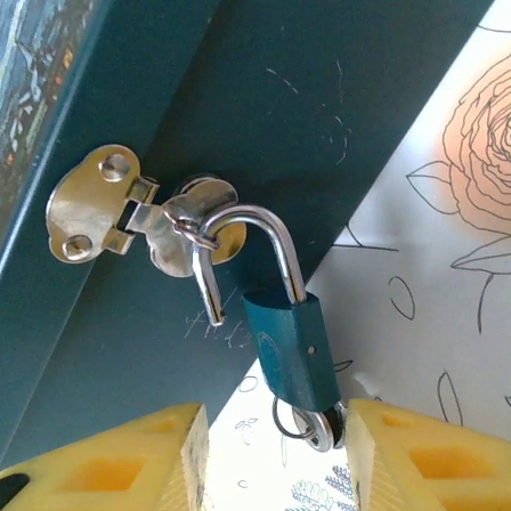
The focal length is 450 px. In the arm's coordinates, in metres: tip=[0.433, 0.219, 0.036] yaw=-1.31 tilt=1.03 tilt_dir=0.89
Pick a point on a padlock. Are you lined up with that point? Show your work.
Padlock: pixel (290, 346)
Spot straight below the gripper: (307, 419)
Error right in the image: about 0.004 m
Error up in the image: about 0.015 m
Image right, in the arm's axes = (cos(yaw), sin(yaw)) = (cos(-1.31), sin(-1.31)) = (0.258, -0.966)
Image up, in the arm's axes = (-sin(yaw), cos(yaw)) = (0.966, 0.258)
Move = error right * image right + error up * image up = 0.004 * (0.258, -0.966) + 0.015 * (0.966, 0.258) = (0.016, 0.000) m
New position = tip + move = (0.433, 0.219) + (0.016, 0.000) = (0.449, 0.219) m
Distance to move = sqrt(0.016^2 + 0.000^2) = 0.016 m
Lined up (within 0.02 m)? 0.016 < 0.02, so yes
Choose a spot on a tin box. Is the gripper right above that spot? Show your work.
Tin box: pixel (383, 82)
Spot straight below the gripper: (307, 419)
Error right in the image: about 0.032 m
Error up in the image: about 0.069 m
Image right, in the arm's axes = (cos(yaw), sin(yaw)) = (cos(-1.31), sin(-1.31)) = (0.258, -0.966)
Image up, in the arm's axes = (-sin(yaw), cos(yaw)) = (0.966, 0.258)
Move = error right * image right + error up * image up = 0.032 * (0.258, -0.966) + 0.069 * (0.966, 0.258) = (0.075, -0.013) m
New position = tip + move = (0.433, 0.219) + (0.075, -0.013) = (0.508, 0.206) m
Distance to move = sqrt(0.075^2 + (-0.013)^2) = 0.076 m
Lined up (within 0.02 m)? 0.076 >= 0.02, so no
